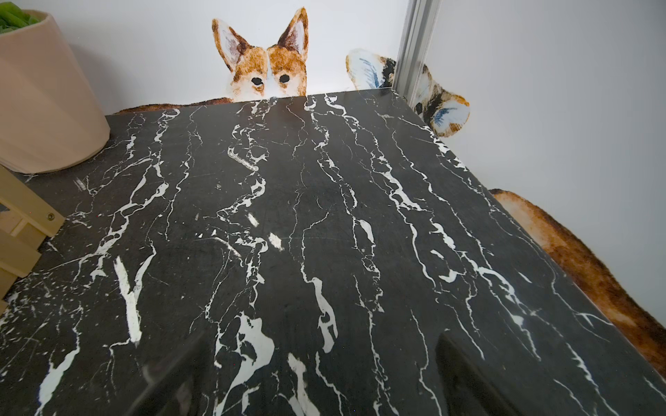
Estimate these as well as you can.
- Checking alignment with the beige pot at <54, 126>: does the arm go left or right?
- left
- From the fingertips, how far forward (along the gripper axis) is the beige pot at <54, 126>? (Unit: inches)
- 7.6 in
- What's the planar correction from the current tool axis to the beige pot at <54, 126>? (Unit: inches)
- 11.3 in left and 2.1 in up
